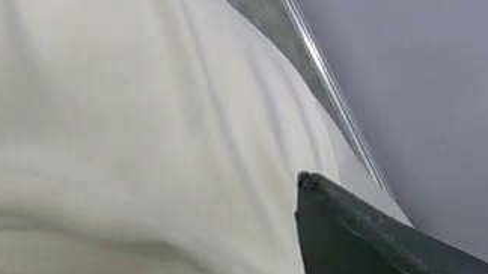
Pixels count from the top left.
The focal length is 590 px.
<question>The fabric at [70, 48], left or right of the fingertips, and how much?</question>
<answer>left 3.7 cm</answer>
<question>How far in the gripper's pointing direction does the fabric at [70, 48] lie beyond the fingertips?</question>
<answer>11.9 cm</answer>
